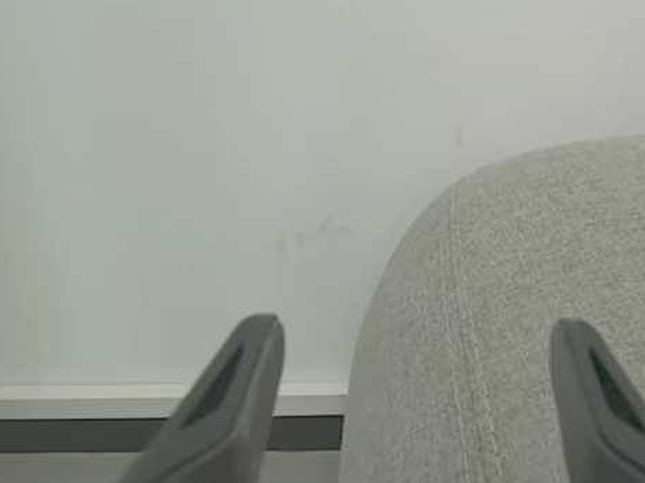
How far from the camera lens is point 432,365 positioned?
196 millimetres

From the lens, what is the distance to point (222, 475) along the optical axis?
83 millimetres

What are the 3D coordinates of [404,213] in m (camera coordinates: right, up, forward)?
(0.055, 0.019, 0.462)

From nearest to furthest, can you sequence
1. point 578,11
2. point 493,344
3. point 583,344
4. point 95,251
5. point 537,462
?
point 583,344 → point 537,462 → point 493,344 → point 578,11 → point 95,251

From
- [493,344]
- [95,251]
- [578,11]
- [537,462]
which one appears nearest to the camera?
[537,462]

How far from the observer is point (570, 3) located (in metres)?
0.38

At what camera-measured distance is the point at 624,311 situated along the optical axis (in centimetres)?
16.8

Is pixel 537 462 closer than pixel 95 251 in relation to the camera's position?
Yes

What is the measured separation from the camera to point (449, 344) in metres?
0.20

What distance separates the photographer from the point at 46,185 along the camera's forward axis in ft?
1.55

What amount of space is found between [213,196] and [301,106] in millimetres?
88

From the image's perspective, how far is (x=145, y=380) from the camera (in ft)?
1.82

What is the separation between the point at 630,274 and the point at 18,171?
0.41 metres

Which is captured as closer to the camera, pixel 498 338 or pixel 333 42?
pixel 498 338

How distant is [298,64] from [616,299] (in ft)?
0.94

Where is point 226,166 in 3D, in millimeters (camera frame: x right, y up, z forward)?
(-62, 48, 455)

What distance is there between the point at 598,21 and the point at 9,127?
363 mm

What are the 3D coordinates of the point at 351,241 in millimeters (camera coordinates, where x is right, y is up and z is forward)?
(19, 0, 476)

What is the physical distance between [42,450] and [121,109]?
0.31 m

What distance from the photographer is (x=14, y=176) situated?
0.47m

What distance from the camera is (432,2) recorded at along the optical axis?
39.2 cm

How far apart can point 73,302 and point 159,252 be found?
0.270 ft

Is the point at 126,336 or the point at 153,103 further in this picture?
the point at 126,336
